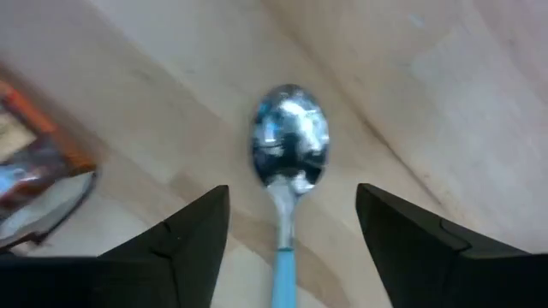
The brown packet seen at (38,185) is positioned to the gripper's left.
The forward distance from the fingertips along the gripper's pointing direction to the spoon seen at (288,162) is 5 mm.
